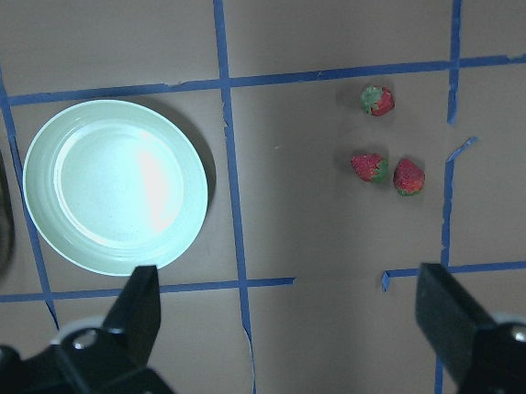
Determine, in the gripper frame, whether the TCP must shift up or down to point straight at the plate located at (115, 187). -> Go down.
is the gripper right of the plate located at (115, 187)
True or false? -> True.
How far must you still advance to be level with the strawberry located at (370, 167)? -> 29.2 centimetres in the pointing direction.
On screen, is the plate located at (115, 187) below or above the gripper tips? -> The plate located at (115, 187) appears above the gripper tips in the photo.
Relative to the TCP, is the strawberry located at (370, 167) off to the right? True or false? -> True.
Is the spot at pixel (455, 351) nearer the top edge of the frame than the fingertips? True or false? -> False.
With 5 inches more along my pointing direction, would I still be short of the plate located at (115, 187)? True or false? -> True.
